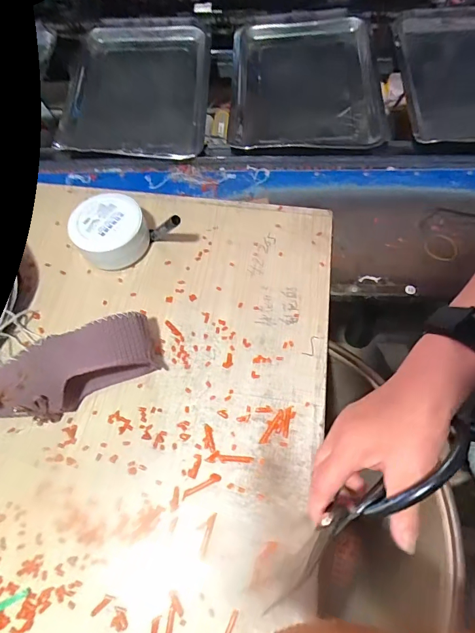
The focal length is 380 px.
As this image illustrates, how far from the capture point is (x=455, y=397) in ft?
0.87

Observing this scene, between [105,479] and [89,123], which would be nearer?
[105,479]

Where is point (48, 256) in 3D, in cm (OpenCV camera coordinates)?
(-28.5, -9.0, 57.5)

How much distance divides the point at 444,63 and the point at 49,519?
1158mm

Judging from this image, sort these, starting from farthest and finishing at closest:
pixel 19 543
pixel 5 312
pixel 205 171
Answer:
pixel 205 171, pixel 5 312, pixel 19 543

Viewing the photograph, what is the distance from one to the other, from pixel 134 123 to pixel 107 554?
2.488 ft

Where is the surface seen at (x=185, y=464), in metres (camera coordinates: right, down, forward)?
(-0.061, 0.173, 0.445)

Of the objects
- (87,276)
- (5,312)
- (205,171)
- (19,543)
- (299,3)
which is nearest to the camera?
(19,543)

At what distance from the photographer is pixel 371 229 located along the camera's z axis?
614 mm

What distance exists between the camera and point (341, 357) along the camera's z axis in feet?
1.73

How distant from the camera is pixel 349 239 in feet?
1.99

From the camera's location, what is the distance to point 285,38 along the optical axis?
82.0cm

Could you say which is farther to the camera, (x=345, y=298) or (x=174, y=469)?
(x=345, y=298)

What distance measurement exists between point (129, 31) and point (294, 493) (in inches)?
37.60

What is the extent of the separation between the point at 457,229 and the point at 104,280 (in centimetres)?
55.9

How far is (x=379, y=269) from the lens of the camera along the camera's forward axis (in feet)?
1.92

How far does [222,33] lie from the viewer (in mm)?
853

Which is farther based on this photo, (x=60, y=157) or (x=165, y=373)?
(x=60, y=157)

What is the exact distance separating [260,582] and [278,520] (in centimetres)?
6.0

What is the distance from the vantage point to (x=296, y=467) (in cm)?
44.5

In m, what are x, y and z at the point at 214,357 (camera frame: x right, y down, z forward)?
(-0.031, 0.054, 0.503)

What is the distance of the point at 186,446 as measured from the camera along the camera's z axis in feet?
1.49

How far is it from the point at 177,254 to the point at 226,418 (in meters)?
0.26
